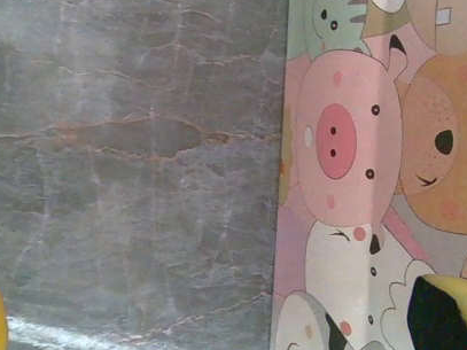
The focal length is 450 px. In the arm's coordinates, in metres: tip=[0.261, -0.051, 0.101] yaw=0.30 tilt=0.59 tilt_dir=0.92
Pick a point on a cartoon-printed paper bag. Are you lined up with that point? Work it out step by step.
Cartoon-printed paper bag: pixel (426, 164)
Where the gripper would land: (93, 198)
Offset right in the image ≈ 0.084 m
Offset up in the image ≈ 0.018 m
Image right, in the arm's axes = (cos(yaw), sin(yaw)) = (cos(0.30), sin(0.30)) = (0.955, 0.296)
Image up, in the arm's axes = (-sin(yaw), cos(yaw)) = (-0.296, 0.955)
Move = offset right · image right + offset up · image up = 0.084 · (0.955, 0.296) + 0.018 · (-0.296, 0.955) = (0.075, 0.042) m
Goal = tip + move = (0.261, -0.051) + (0.075, 0.042) = (0.336, -0.009) m
Length of the move = √(0.075² + 0.042²) = 0.086 m
Lined up (within 0.02 m)? 0.086 ≥ 0.02, so no
